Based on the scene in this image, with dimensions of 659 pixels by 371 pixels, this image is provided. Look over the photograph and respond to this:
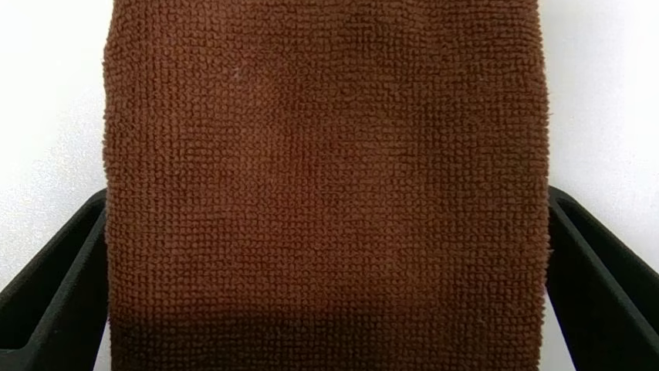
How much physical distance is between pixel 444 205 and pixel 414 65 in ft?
0.089

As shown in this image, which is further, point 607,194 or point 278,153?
point 607,194

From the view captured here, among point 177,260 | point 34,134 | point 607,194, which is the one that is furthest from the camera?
point 607,194

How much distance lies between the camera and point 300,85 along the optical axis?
9.6 centimetres

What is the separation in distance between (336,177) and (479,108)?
1.16 inches

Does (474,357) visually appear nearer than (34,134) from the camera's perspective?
Yes

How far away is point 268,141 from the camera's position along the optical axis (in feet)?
0.307

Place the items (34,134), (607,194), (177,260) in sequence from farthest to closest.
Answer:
(607,194), (34,134), (177,260)

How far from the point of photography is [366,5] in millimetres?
98

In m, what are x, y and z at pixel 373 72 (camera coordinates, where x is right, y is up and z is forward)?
(0.008, 0.021, 0.097)

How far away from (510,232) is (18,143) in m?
0.128

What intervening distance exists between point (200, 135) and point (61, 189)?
2.68 inches

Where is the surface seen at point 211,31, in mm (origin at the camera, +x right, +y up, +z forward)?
(-22, 28, 93)

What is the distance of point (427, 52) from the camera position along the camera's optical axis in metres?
0.098

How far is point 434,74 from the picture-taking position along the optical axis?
0.098m

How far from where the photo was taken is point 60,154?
135 millimetres

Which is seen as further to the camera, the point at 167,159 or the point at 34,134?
the point at 34,134

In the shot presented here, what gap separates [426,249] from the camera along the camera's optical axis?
0.310 ft

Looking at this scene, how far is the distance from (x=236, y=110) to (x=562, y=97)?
108mm

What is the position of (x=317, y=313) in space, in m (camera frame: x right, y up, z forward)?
(-0.002, -0.023, 0.091)

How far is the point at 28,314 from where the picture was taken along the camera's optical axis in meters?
0.078

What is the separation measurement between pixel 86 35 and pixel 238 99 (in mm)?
75

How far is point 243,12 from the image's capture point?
0.095 meters
